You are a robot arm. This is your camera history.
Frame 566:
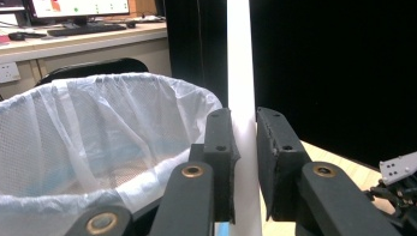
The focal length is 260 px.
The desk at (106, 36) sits 157.1 centimetres from the camera.
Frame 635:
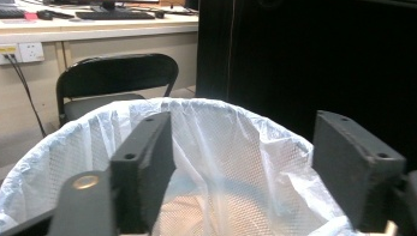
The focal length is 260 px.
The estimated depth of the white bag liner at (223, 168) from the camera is 31.3 centimetres.
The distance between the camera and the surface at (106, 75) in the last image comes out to 92.7 centimetres.
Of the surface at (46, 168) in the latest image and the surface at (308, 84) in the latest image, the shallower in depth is the surface at (46, 168) in the latest image.
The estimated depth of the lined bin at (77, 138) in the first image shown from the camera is 35.2 centimetres.
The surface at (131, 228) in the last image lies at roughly 7.4 centimetres from the camera.
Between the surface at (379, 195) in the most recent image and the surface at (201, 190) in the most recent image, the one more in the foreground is the surface at (379, 195) in the most recent image.
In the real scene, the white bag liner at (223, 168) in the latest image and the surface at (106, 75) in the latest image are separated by 74.9 centimetres, point to point.
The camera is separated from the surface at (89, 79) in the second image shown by 90.2 centimetres.
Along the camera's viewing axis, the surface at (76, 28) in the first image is 166.3 centimetres out.
